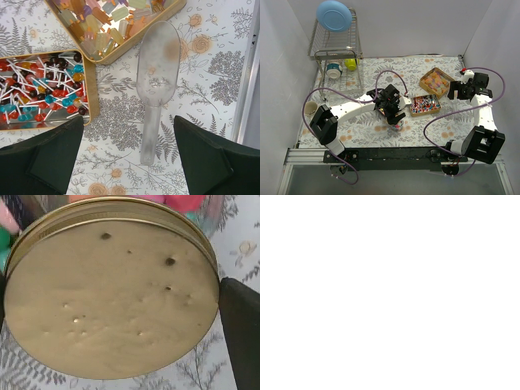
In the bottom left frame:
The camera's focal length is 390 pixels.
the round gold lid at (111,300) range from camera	6 inches.
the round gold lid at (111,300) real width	3 inches.
